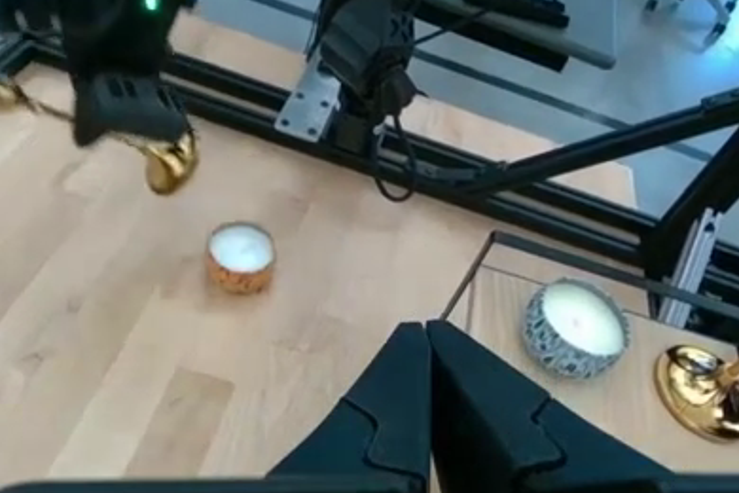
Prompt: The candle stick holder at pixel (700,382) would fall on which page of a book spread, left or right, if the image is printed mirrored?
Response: left

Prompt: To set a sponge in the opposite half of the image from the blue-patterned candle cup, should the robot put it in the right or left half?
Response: left

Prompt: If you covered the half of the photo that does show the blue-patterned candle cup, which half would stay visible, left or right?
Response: left

